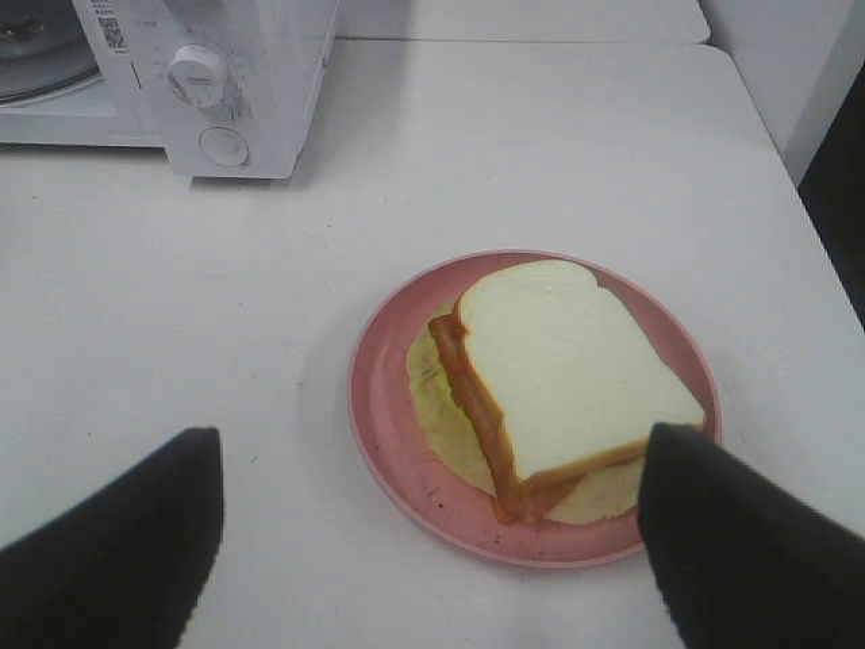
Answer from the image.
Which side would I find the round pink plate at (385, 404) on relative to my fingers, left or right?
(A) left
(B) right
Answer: A
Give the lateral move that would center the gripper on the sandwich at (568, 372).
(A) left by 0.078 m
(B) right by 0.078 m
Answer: B
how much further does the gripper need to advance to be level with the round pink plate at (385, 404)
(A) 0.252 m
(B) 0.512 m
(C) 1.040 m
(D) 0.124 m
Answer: A
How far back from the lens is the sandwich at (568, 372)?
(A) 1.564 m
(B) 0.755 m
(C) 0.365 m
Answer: C
